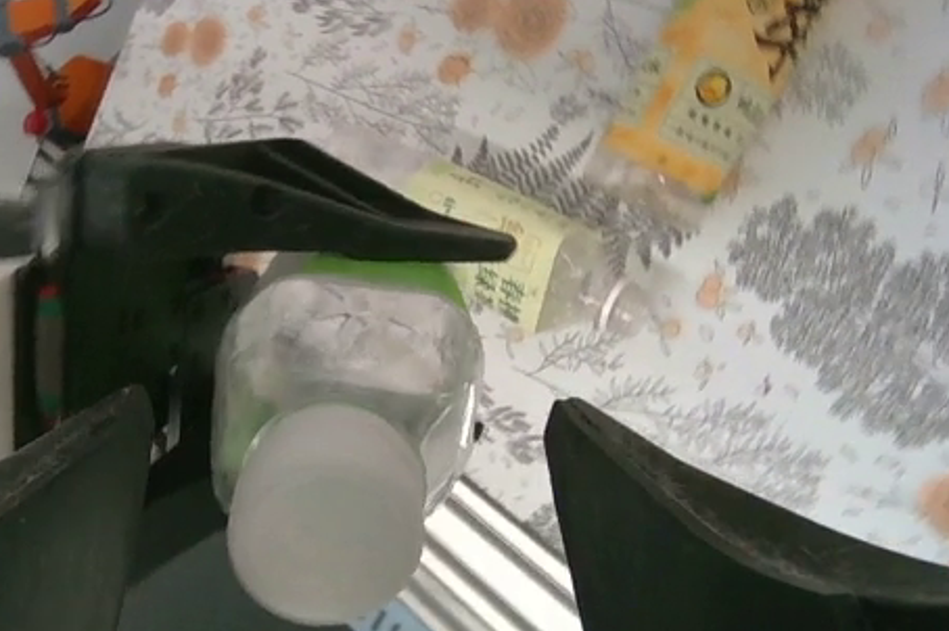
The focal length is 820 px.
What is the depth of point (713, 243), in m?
0.419
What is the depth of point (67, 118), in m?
0.801
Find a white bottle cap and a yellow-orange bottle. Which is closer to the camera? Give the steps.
White bottle cap: pixel (322, 506), depth: about 13.0 cm
Yellow-orange bottle: pixel (751, 5), depth: about 35.9 cm
Comparison: 13.0 < 35.9
Answer: white bottle cap
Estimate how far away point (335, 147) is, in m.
0.573
